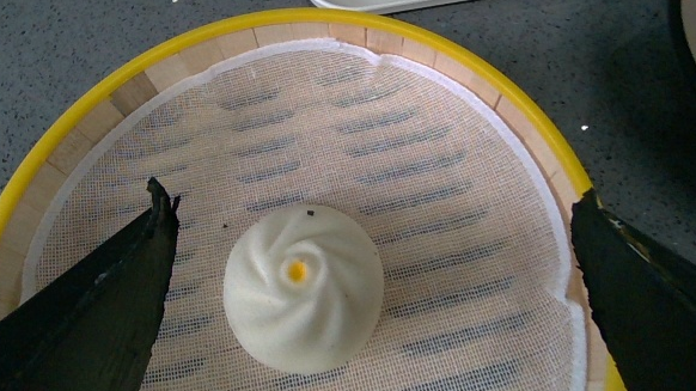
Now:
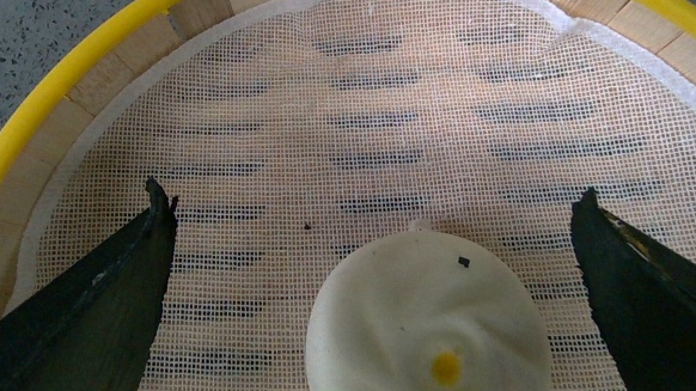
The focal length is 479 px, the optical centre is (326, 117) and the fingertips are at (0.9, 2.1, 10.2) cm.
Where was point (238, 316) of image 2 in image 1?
[182, 294]
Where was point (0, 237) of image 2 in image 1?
[10, 262]
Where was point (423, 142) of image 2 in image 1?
[300, 155]
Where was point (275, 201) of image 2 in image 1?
[201, 213]
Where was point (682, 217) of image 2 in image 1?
[476, 170]
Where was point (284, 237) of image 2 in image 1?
[209, 236]
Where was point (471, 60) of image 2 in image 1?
[327, 95]
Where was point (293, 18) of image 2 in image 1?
[201, 89]
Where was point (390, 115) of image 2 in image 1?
[275, 142]
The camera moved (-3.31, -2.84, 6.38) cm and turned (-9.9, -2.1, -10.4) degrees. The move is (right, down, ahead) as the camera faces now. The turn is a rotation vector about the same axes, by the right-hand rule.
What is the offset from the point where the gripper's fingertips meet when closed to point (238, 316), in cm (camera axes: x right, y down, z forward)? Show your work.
Same point in image 1: (182, 294)
Lens distortion: small
Without the rotation = (182, 294) rotated by (9.9, 2.1, 10.4) degrees = (186, 178)
Disparity in y = 178 - 316 = -138 px
Pixels from centre = 178 - 117 = 61 px
Depth = (focal length * move down - pixels from centre * move ahead) / disparity = (479 * (-2.84) - 61 * 6.38) / (-138) = (-1360.36 - 389.18) / (-138) = -1749.54 / (-138) = 12.7 cm
Right of the camera = (x - centre x) * depth / focal length = (238 - 326) * 12.7 / 479 = -2.3 cm
Down from the camera = (y - centre y) * depth / focal length = (316 - 117) * 12.7 / 479 = 5.3 cm
From the fingertips = (right, down, depth) - fingertips = (-2.3, 5.3, 12.7) - (0.9, 2.1, 10.2) = (-3.2, 3.2, 2.5) cm
Between the fingers? no
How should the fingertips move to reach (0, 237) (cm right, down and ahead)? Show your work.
Same point in image 1: (10, 262)
Lens distortion: small
Without the rotation = (10, 262) rotated by (9.9, 2.1, 10.4) degrees = (30, 119)
Disparity in y = 119 - 237 = -118 px
Pixels from centre = 119 - 117 = 2 px
Depth = (focal length * move down - pixels from centre * move ahead) / disparity = (479 * (-2.84) - 2 * 6.38) / (-118) = (-1360.36 - 12.76) / (-118) = -1373.12 / (-118) = 11.6 cm
Right of the camera = (x - centre x) * depth / focal length = (0 - 326) * 11.6 / 479 = -7.9 cm
Down from the camera = (y - centre y) * depth / focal length = (237 - 117) * 11.6 / 479 = 2.9 cm
From the fingertips = (right, down, depth) - fingertips = (-7.9, 2.9, 11.6) - (0.9, 2.1, 10.2) = (-8.8, 0.8, 1.4) cm
Between the fingers? no
